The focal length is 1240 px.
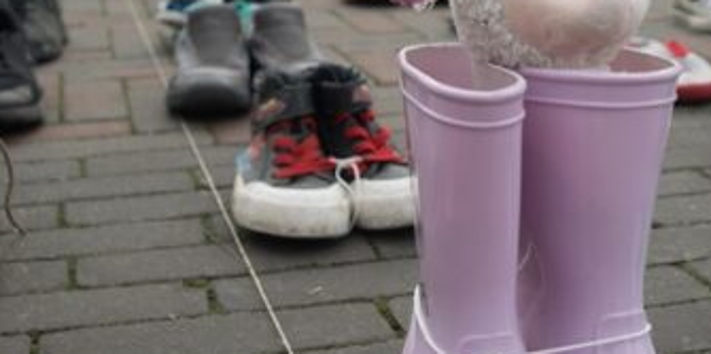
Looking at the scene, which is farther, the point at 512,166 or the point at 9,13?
the point at 9,13

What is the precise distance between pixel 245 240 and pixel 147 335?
475mm

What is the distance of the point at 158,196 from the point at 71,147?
21.5 inches

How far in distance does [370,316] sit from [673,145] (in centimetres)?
138

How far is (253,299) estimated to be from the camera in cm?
226

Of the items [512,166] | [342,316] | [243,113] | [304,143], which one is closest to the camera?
[512,166]

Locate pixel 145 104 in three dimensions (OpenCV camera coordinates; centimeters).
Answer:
(-63, -22, 379)

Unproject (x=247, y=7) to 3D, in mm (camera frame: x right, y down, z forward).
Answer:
(-357, -561, 4106)

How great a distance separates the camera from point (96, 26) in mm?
5106

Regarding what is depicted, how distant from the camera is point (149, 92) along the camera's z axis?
3.95m

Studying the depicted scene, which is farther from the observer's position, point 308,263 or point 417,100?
point 308,263

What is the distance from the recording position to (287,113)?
261 centimetres

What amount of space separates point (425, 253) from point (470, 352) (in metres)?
0.13

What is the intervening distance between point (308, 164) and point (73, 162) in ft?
2.99

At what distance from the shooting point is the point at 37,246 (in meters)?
2.58

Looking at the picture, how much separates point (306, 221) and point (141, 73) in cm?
193

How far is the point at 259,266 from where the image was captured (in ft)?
7.94

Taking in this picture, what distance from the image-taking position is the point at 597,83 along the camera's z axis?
1.40m

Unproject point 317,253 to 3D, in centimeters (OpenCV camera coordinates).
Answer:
(-7, 15, 247)

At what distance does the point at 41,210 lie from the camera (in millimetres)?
2818

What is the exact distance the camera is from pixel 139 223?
2.72 metres

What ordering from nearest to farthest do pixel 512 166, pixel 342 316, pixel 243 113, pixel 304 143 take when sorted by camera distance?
pixel 512 166
pixel 342 316
pixel 304 143
pixel 243 113

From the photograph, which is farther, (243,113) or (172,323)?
(243,113)
